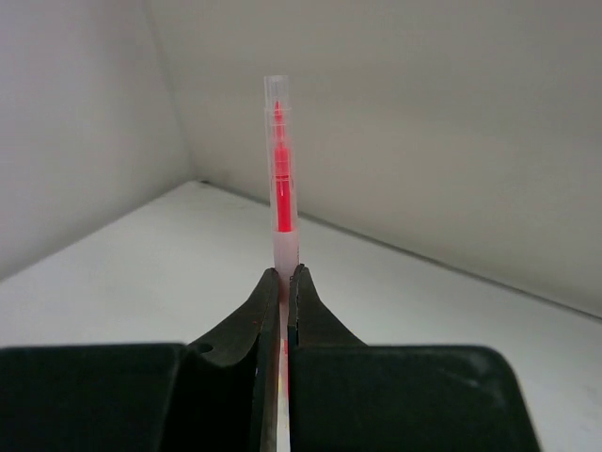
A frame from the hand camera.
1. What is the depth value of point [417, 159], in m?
0.559
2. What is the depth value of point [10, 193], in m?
0.651
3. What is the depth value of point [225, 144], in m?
0.816
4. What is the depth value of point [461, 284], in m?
0.563
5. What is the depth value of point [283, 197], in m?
0.143
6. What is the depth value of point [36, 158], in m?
0.668
